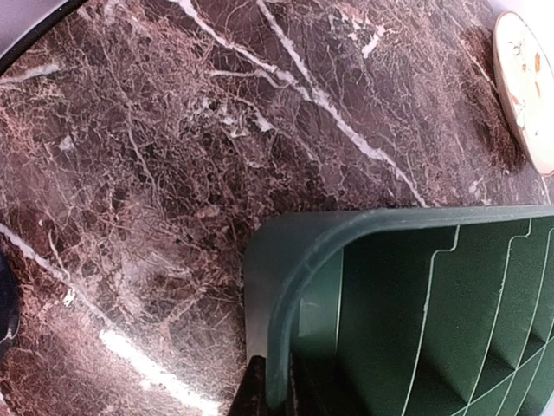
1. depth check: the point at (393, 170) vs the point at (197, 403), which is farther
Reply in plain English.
Out of the point at (393, 170) and the point at (197, 403), the one further from the camera is the point at (393, 170).
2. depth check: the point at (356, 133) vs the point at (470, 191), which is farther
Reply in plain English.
Out of the point at (356, 133) and the point at (470, 191), the one further from the camera is the point at (470, 191).
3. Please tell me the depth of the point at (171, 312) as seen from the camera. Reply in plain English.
The range from the camera to the point at (171, 312) is 14.5 cm.
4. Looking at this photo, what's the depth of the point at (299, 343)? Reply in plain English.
The camera sees the point at (299, 343) at a depth of 16.0 cm.
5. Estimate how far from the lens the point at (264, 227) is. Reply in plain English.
Relative to the camera, the point at (264, 227) sits at a depth of 14.3 cm.
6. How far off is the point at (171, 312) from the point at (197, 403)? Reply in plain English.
A straight line from the point at (197, 403) to the point at (171, 312) would be 6.4 cm long.
